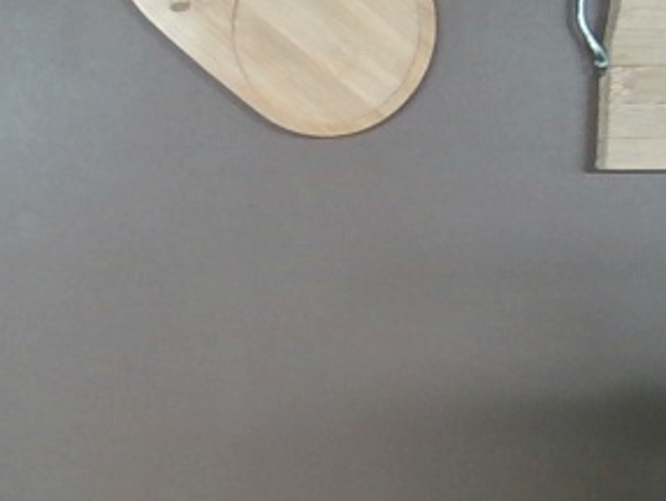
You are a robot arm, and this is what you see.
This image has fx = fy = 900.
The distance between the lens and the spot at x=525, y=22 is 60.3 centimeters.
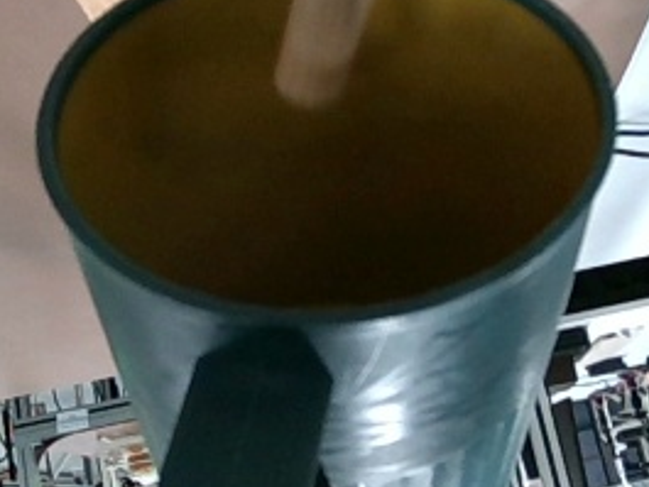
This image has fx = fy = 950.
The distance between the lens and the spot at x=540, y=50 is 14.7 centimeters.
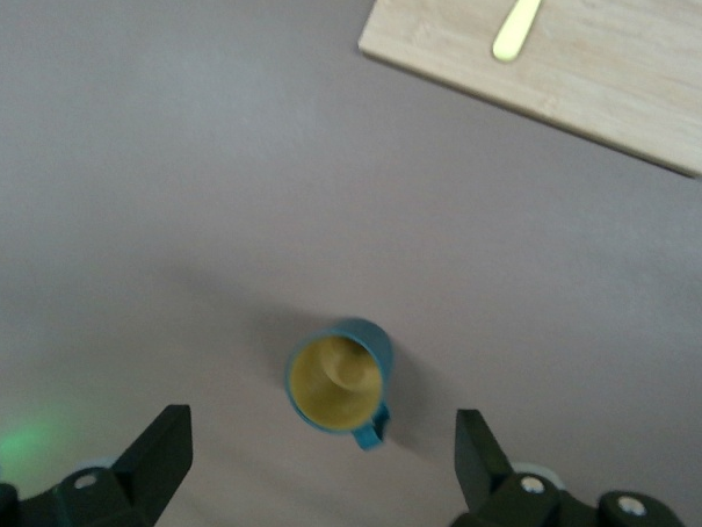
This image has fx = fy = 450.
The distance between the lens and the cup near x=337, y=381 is 42.9 centimeters.
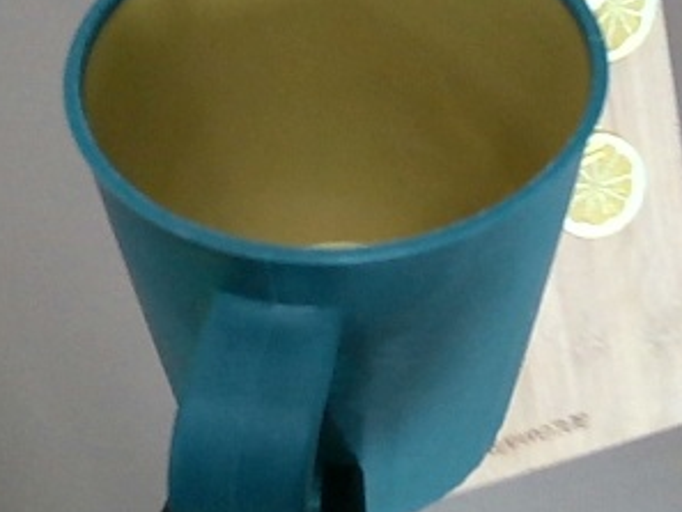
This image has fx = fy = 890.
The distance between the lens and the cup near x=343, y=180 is 19.5 centimeters.
